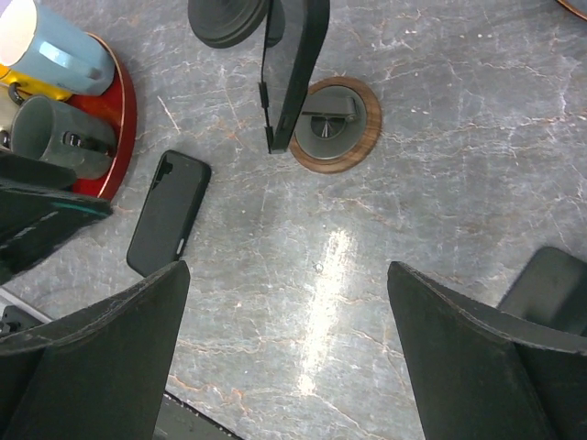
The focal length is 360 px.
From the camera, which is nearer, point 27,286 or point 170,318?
point 170,318

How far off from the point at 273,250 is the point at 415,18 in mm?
250

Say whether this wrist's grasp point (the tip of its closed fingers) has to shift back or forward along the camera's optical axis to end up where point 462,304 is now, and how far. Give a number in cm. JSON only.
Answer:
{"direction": "back", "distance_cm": 5.3}

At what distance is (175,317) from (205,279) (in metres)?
0.265

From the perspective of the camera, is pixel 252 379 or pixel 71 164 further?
pixel 71 164

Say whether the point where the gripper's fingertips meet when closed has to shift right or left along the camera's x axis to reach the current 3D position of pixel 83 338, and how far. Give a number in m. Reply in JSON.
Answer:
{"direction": "left", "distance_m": 0.042}

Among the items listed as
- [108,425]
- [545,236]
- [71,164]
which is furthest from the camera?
[71,164]

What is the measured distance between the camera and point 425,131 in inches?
11.99

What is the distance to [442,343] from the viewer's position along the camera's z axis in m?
0.096

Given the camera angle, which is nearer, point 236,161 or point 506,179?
point 506,179

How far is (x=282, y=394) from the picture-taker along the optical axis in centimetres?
33.8

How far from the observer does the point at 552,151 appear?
26.2cm

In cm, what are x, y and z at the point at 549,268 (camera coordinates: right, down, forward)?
(18.1, 3.3, 24.8)

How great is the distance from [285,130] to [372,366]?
20.8cm

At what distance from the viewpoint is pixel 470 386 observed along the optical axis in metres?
0.081

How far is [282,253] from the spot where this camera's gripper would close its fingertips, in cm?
20.5

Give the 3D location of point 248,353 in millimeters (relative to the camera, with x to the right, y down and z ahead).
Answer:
(-44, 133, 359)

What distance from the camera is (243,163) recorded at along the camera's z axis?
38.5cm

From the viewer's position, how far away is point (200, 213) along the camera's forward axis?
404mm

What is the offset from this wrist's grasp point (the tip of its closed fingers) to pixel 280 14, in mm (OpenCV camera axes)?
(-5, -143, 62)

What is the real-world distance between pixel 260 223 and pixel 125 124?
9.03 inches

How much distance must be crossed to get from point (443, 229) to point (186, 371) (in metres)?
0.303

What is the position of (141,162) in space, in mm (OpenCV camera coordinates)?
(-192, -74, 456)

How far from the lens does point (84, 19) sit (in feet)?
1.793

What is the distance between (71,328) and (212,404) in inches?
13.28

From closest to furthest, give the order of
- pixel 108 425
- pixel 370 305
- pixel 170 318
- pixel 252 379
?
pixel 108 425 < pixel 170 318 < pixel 370 305 < pixel 252 379

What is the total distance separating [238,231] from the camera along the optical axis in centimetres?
38.0
